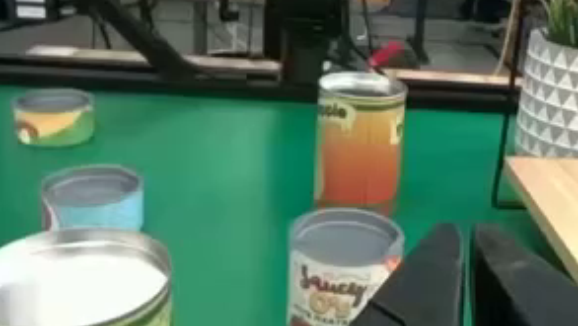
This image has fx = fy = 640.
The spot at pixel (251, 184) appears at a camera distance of 52.9 cm.
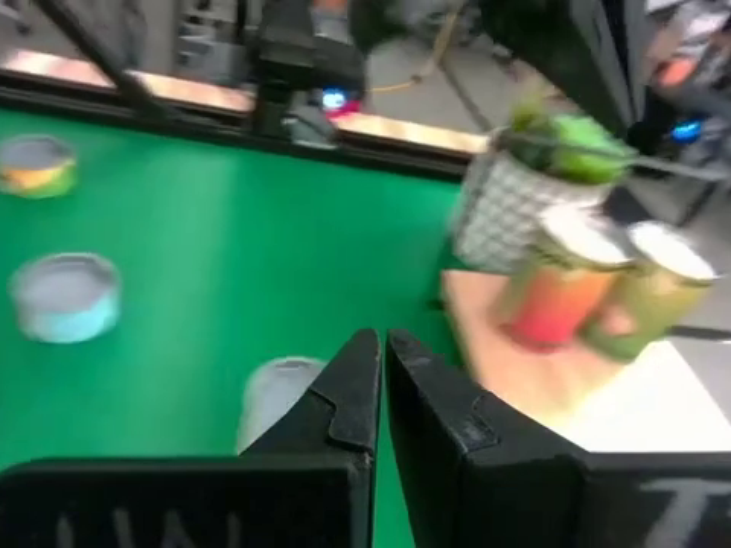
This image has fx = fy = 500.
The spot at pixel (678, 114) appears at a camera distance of 353.9 cm.
